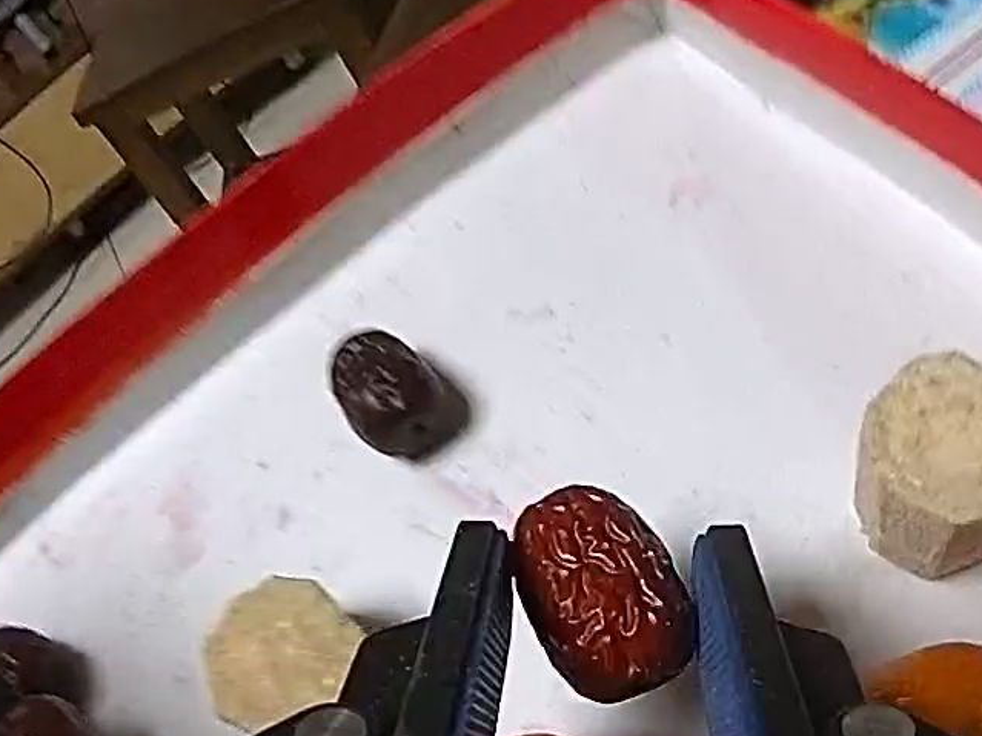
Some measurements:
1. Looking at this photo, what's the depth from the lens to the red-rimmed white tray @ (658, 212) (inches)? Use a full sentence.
Looking through the camera, the red-rimmed white tray @ (658, 212) is about 7.7 inches away.
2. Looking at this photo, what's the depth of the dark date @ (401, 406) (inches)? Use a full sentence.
Looking through the camera, the dark date @ (401, 406) is about 6.6 inches away.
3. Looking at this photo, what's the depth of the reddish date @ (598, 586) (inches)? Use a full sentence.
Looking through the camera, the reddish date @ (598, 586) is about 4.5 inches away.
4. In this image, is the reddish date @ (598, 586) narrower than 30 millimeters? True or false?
true
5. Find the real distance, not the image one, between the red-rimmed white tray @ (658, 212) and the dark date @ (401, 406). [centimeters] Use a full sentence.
The distance separating the red-rimmed white tray @ (658, 212) and the dark date @ (401, 406) is roughly 6.8 centimeters.
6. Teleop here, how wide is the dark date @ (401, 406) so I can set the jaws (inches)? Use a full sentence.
The span of the dark date @ (401, 406) from edge to edge is 0.7 inches.
